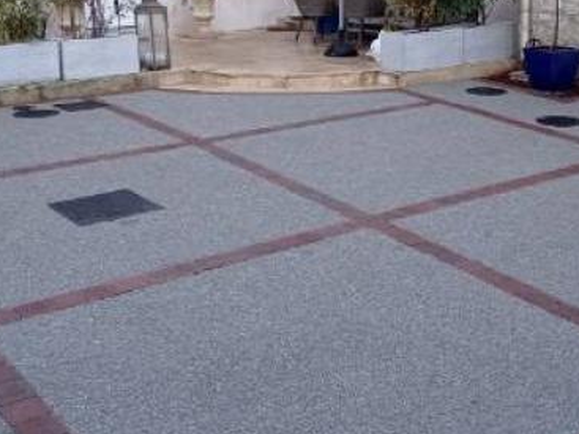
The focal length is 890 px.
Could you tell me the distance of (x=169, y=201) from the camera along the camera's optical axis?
519cm

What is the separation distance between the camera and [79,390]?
3.13 m

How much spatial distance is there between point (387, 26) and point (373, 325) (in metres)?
6.34

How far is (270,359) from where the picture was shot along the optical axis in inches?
131

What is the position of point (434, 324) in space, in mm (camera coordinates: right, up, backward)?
(579, -422, -3590)

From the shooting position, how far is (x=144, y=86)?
8.57 metres

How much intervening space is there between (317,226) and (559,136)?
2759mm

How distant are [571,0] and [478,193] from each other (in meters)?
4.03

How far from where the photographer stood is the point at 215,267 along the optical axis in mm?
4184

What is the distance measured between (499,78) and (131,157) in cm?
438

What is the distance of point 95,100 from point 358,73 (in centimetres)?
248

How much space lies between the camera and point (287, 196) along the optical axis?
522 centimetres

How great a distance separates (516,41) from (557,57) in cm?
131

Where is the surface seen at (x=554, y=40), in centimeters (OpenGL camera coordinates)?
(259, 172, -853)

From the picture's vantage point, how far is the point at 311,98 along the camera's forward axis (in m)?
8.08

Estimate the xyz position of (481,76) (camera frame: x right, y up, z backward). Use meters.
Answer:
(1.98, 1.44, -9.03)

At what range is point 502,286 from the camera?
12.9 feet

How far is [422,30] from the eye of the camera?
28.7ft
